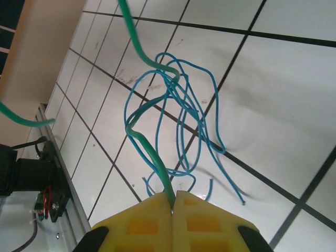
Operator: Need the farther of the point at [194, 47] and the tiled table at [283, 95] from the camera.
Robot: the point at [194, 47]
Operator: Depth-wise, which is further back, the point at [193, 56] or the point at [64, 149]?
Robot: the point at [64, 149]
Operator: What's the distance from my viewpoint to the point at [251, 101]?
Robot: roughly 0.165 metres
